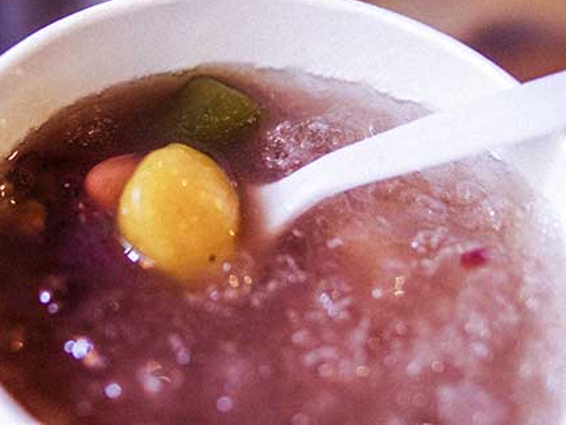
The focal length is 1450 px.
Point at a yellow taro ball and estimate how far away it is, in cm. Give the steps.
Position in the image: (180, 211)
Opposite edges: (157, 151), (202, 273)
Apparent size = √((202 - 157)² + (273 - 151)²) = 130 px
Real size ≈ 2.0 cm
Depth = focal length × real size / apparent size = 1450 × 2.0 / 130 = 22.3 cm
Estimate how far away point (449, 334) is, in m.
0.21
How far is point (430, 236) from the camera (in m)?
0.23
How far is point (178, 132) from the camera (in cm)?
23.8
